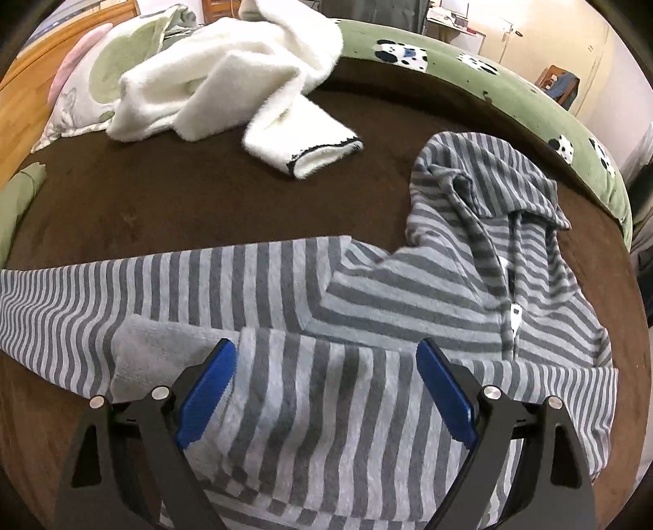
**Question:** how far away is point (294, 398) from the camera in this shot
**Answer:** 13.1 centimeters

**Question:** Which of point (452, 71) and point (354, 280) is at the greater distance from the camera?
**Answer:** point (452, 71)

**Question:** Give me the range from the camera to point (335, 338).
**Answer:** 15.3 centimeters

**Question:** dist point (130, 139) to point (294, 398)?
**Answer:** 45.1 centimeters

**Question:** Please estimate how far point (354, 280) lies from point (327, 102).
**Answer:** 33.9 centimeters

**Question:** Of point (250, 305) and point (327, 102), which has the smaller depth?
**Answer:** point (250, 305)

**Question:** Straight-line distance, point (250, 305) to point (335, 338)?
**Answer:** 6.0 centimeters

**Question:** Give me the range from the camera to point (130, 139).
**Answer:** 28.6 centimeters

